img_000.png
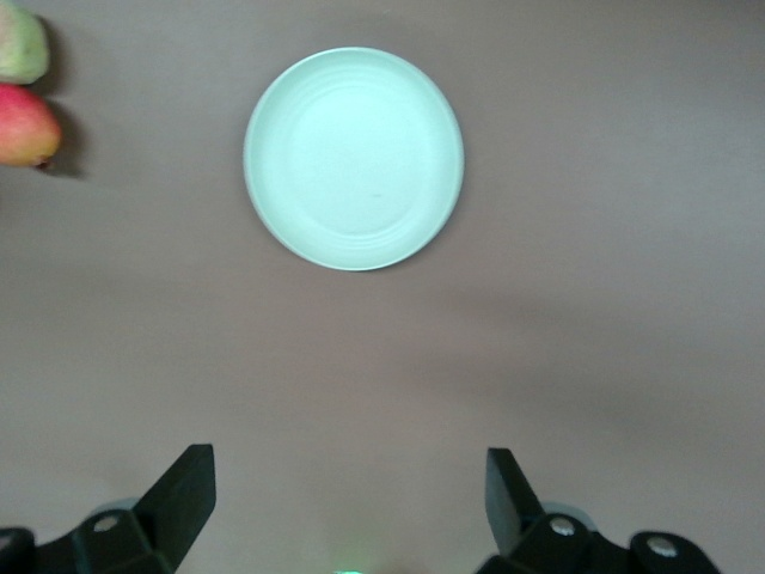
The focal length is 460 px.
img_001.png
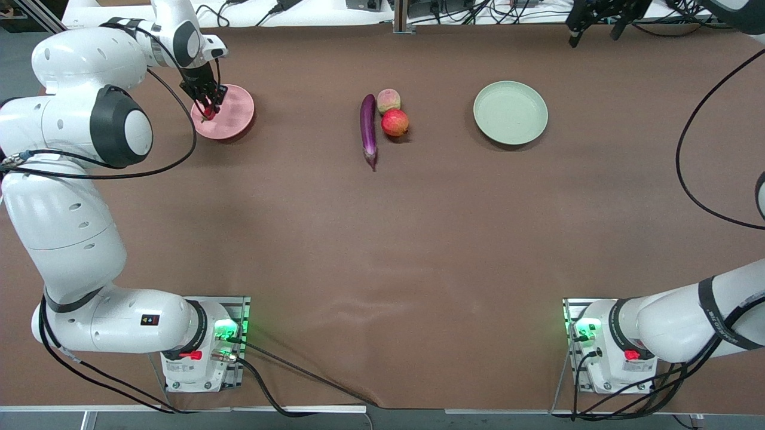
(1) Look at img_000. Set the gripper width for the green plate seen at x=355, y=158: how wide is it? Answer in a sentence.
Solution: That'd be about 233 mm.
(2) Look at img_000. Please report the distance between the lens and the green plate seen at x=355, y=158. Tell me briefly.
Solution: 503 mm or so.
